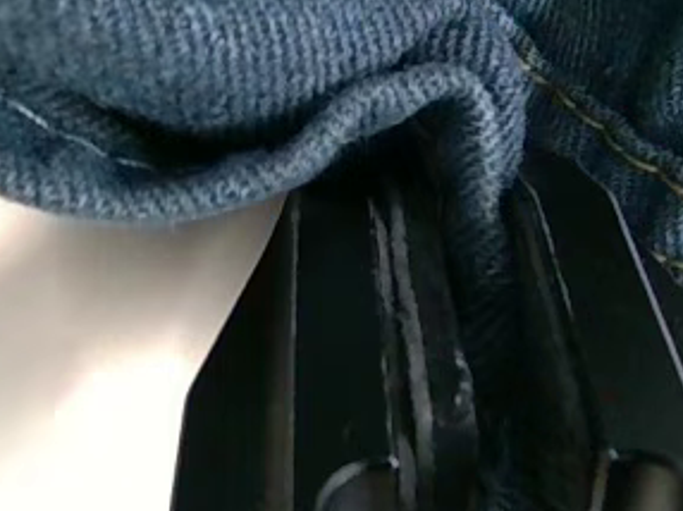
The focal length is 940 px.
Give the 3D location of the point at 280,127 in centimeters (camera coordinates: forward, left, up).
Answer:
(7.1, 0.5, 1.0)

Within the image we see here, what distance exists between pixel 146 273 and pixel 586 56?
51 mm

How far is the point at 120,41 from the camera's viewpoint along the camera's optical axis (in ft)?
0.21

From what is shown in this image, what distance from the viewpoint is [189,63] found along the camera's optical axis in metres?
0.07

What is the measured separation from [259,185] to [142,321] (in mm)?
35

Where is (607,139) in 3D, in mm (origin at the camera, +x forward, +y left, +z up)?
(92, -27, 12)

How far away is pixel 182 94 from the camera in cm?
6.7

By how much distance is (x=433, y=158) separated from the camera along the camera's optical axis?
0.254 feet

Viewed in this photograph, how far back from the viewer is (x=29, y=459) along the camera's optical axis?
3.90 inches

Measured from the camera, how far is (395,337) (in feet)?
0.22

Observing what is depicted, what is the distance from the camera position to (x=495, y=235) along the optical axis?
0.249 feet

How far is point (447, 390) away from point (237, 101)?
26 millimetres

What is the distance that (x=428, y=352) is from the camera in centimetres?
6.6

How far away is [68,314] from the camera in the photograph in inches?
3.73

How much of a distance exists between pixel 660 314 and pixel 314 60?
0.03m

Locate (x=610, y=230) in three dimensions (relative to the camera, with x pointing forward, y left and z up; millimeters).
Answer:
(73, -21, 2)
